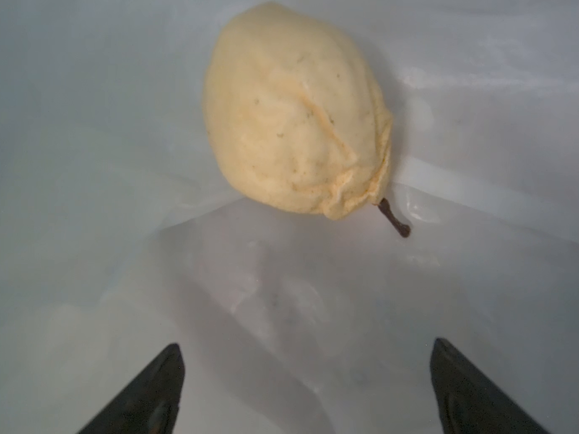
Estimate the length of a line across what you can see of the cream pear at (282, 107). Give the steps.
Physical size ~ 7.8 cm
Endpoints: (203, 82), (391, 143)
Size in pixels = sqrt((391 - 203)**2 + (143 - 82)**2) = 198 px
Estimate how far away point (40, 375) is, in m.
0.184
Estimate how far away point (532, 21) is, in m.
0.130
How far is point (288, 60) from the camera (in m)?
0.096
